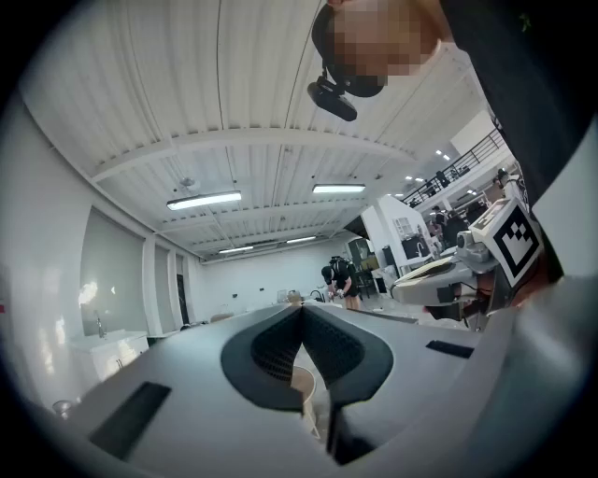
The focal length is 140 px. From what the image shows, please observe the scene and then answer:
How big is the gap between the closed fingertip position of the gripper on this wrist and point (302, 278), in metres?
6.183

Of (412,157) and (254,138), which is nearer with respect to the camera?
(254,138)

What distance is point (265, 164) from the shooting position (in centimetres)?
216.7

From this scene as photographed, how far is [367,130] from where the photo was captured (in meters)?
1.853

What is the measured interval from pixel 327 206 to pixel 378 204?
5.242 feet

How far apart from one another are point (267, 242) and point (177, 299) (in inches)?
146.63

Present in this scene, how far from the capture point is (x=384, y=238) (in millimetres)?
4669

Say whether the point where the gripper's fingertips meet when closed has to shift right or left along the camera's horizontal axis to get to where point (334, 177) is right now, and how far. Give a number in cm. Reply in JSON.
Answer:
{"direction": "right", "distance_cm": 77.6}

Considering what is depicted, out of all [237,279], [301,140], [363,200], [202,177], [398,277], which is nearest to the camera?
[301,140]

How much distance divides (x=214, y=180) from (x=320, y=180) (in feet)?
7.020

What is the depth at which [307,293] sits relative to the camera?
5.883 m

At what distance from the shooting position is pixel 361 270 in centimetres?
510.0

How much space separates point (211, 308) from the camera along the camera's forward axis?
4.777 m

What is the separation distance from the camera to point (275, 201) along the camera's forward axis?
3360 mm

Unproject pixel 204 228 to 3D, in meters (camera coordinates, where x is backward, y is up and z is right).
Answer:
(-3.594, 0.259, -2.753)

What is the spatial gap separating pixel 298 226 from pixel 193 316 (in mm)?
4966

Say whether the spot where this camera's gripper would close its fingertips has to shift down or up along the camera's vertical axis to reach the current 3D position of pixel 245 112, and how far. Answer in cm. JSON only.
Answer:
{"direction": "up", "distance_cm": 150.9}

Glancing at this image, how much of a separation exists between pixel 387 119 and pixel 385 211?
9.021ft

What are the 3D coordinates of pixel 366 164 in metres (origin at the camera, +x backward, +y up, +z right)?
(-2.721, 1.589, 1.454)

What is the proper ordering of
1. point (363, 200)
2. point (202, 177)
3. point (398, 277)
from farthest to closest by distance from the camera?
point (363, 200) > point (398, 277) > point (202, 177)

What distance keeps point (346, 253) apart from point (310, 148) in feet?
19.109

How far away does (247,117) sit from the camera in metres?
1.321

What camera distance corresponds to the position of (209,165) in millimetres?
1809

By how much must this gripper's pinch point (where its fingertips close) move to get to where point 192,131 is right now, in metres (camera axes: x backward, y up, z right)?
(-1.111, 1.353, -1.327)

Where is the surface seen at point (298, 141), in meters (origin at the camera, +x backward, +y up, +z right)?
(-1.652, 1.267, -0.021)

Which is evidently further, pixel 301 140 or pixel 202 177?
pixel 202 177

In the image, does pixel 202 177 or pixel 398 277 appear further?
pixel 398 277
